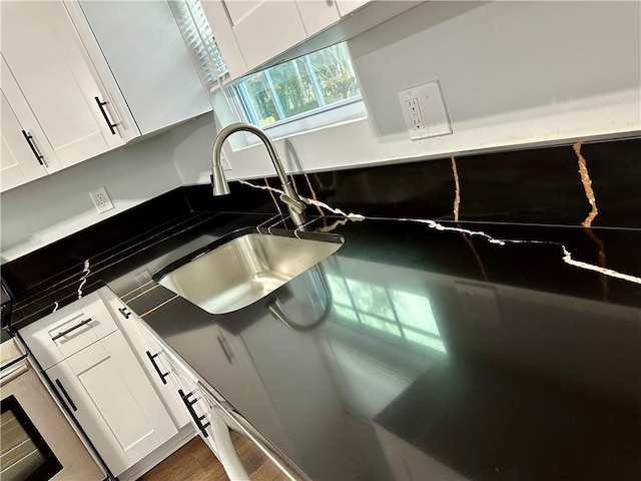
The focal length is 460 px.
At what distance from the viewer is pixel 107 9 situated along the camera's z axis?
169 centimetres

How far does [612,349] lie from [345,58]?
46.2 inches

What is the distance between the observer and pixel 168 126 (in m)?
1.90

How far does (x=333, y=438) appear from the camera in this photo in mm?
593

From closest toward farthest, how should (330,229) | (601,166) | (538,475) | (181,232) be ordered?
(538,475)
(601,166)
(330,229)
(181,232)

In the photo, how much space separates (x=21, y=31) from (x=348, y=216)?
1.43 m

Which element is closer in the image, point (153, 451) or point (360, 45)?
point (360, 45)

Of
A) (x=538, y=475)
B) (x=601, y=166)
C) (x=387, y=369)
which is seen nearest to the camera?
(x=538, y=475)

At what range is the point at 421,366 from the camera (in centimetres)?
67

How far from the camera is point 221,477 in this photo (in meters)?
1.89

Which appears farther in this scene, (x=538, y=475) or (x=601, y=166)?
(x=601, y=166)

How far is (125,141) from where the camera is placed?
1.88m

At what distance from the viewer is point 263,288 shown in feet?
5.71

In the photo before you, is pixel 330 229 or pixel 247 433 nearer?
pixel 247 433

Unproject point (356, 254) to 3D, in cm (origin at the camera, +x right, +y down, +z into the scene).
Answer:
(9, 3, 119)

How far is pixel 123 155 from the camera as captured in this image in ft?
8.03

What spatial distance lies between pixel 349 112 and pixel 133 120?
0.87 metres

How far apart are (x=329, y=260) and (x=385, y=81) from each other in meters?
0.48

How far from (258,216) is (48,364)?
982 mm

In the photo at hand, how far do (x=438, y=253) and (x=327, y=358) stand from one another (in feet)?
1.30

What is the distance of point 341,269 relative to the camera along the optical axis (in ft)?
3.74

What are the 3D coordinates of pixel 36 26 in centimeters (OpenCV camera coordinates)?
(-107, -81, 175)

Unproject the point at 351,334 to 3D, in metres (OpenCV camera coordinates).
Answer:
(0.05, 0.17, 0.83)
